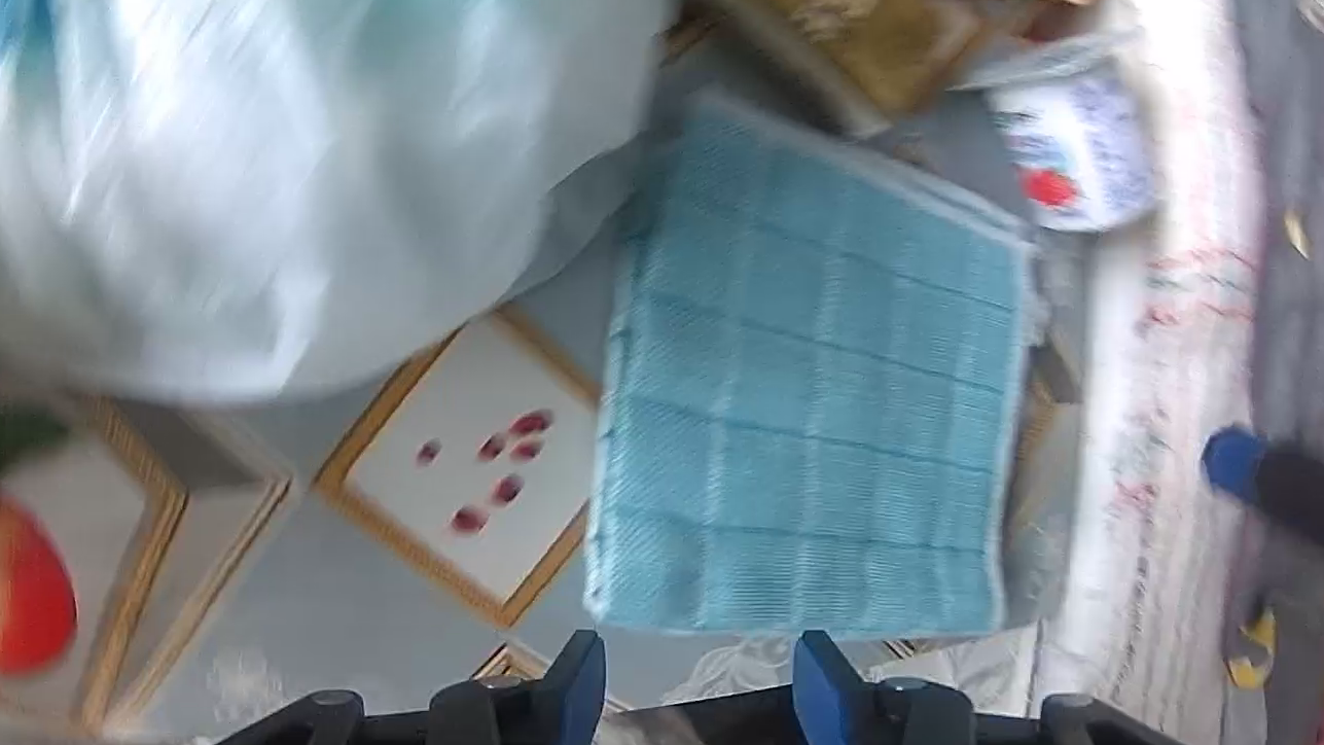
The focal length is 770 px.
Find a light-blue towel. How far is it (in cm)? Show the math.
Position in the image: (814, 360)
Opposite edges: (789, 631), (836, 142)
Apparent size = sqrt((836 - 789)**2 + (631 - 142)**2) = 491 px
Actual size ~ 14.1 cm
Distance = focal length * actual size / apparent size = 770 * 14.1 / 491 = 22.1 cm
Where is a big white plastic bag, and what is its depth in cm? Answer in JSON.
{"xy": [242, 72], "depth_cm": 7.9}
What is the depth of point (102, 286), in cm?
9.7
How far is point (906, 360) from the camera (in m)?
0.220
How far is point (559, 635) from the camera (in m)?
0.211
